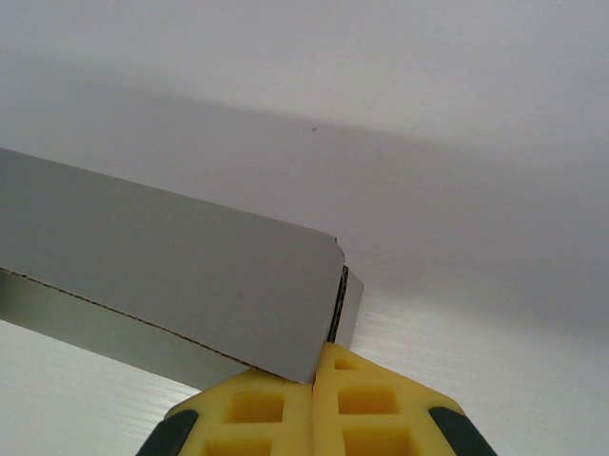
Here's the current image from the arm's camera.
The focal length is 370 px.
Check which of the spot at x=259, y=46 and the spot at x=583, y=282 is farther from the camera. Answer in JSON.
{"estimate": "spot at x=259, y=46"}
How far into the scene is the spot at x=293, y=294, counting from the camera? Report lengths in mm. Roughly is fine. Answer in JSON.
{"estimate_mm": 78}
The spot at x=545, y=36 and the spot at x=549, y=400: which is further from the camera? Answer in JSON.
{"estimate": "spot at x=545, y=36"}
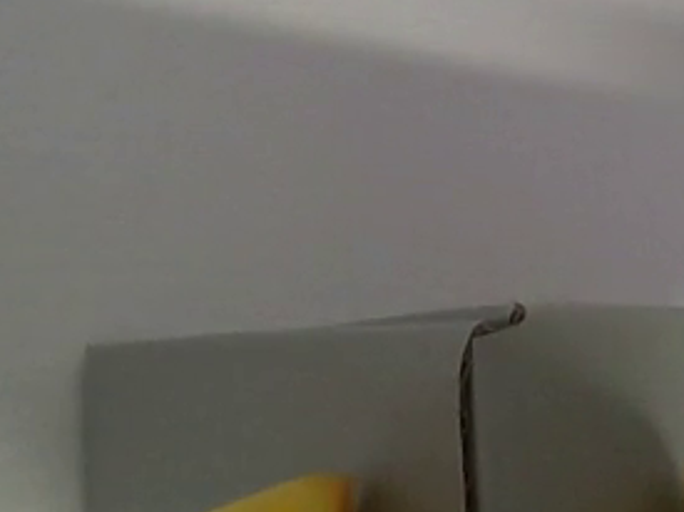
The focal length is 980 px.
Check which of the spot at x=466, y=6 and the spot at x=75, y=21 is farther from the camera. Answer in JSON.
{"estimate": "spot at x=466, y=6"}
How far into the scene is the spot at x=11, y=485, counting from the camera? Report lengths in mm. Roughly is fine. Answer in JSON.
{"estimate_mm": 157}
The spot at x=75, y=65 and the spot at x=374, y=264: which is further from the camera? Answer in JSON.
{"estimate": "spot at x=374, y=264"}
